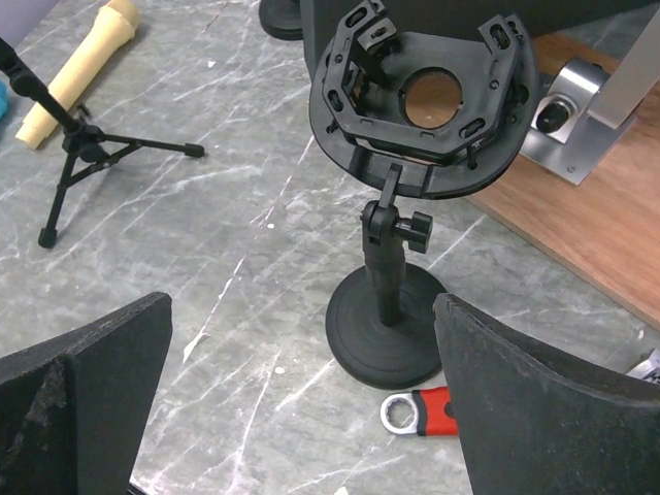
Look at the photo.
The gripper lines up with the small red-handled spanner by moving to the right.
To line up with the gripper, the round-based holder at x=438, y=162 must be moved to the left in this image.
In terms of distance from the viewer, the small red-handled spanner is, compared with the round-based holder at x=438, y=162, farther.
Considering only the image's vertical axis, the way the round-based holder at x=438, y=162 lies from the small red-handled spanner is up.
